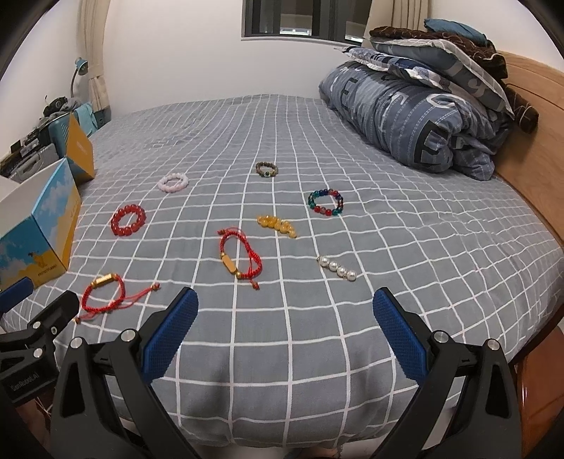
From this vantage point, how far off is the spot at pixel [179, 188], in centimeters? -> about 36.7 centimeters
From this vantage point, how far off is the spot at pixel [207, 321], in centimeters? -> about 18.1 centimeters
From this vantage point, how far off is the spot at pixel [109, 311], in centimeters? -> about 16.3 centimeters
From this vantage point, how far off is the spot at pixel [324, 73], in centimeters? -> about 100.4 centimeters
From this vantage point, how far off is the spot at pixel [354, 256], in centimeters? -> about 26.1 centimeters
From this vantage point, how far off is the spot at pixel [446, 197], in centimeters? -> about 37.1 centimeters
